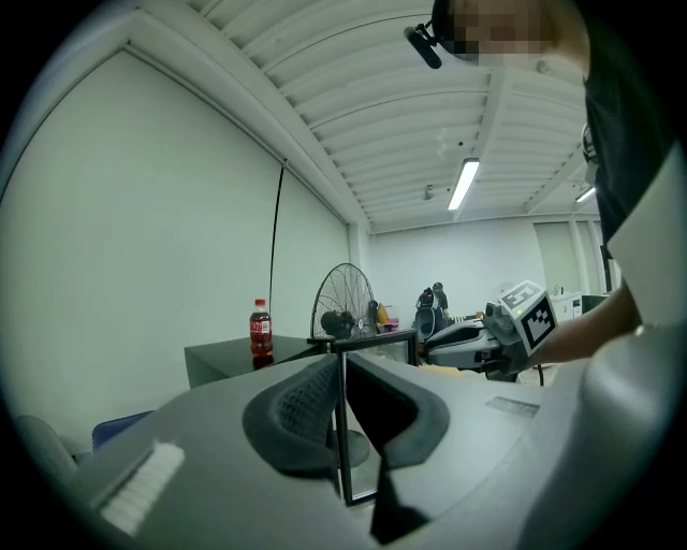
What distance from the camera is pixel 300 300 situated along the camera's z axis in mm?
1555

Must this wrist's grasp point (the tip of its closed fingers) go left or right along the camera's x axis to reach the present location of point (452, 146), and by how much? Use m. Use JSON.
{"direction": "right", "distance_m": 1.364}

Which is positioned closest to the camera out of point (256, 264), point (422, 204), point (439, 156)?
point (256, 264)

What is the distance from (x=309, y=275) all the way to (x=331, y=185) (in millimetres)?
1194

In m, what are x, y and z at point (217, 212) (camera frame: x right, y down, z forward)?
(-0.776, -0.379, 0.808)

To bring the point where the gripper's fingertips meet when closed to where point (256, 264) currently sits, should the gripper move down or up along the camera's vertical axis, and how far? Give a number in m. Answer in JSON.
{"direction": "up", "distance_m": 0.120}

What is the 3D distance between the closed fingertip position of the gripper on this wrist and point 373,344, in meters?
0.513

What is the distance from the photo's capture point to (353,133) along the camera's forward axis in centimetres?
146.1

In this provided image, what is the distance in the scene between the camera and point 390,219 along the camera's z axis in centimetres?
367.5

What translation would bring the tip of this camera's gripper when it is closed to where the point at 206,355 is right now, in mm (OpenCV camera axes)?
(-382, 167, 225)

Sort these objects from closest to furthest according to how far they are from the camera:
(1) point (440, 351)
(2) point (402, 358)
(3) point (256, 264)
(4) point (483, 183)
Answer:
(1) point (440, 351) → (2) point (402, 358) → (3) point (256, 264) → (4) point (483, 183)

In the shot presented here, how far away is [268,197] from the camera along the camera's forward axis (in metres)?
1.237

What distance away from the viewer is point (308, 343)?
0.525 m

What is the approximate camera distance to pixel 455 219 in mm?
3236

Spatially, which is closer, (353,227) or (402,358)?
(402,358)

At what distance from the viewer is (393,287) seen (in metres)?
3.617

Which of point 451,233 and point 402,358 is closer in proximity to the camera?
point 402,358

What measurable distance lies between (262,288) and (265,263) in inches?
7.63

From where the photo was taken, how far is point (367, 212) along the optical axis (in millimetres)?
3298

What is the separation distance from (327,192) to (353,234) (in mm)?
1150

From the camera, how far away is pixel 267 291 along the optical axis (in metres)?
1.183

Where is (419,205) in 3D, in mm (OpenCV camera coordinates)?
(1543, -1410, 3030)

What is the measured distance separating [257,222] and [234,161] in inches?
19.30

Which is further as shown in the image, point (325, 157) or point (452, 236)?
point (452, 236)

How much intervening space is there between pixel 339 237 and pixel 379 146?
4.861 ft

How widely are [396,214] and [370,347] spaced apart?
341.9 centimetres

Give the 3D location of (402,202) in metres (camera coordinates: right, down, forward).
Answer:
(1.129, -1.402, 2.929)
